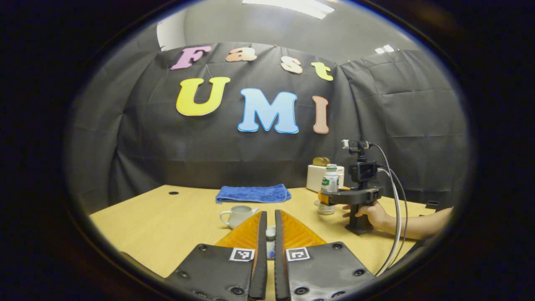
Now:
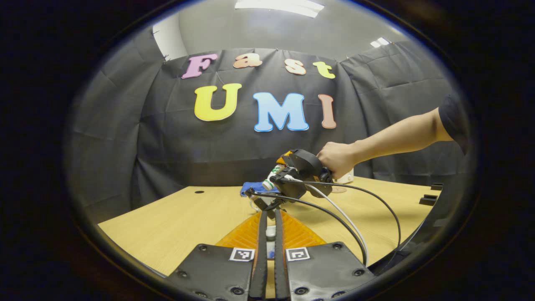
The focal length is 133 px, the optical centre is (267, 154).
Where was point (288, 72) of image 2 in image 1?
[283, 70]
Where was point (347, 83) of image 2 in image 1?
[345, 87]
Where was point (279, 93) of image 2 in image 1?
[270, 91]
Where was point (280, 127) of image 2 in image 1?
[266, 128]
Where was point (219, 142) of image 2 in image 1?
[198, 140]
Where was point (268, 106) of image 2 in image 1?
[256, 104]
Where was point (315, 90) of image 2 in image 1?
[310, 90]
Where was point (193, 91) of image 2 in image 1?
[178, 83]
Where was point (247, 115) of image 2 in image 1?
[232, 112]
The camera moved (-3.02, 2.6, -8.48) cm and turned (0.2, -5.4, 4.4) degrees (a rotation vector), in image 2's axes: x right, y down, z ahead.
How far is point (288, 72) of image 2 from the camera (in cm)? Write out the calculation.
In image 1: (283, 70)
Lens distortion: too large to triangulate
Depth ≈ 93.5 cm
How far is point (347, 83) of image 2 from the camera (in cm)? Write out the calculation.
In image 1: (345, 87)
Lens distortion: too large to triangulate
Depth ≈ 95.9 cm
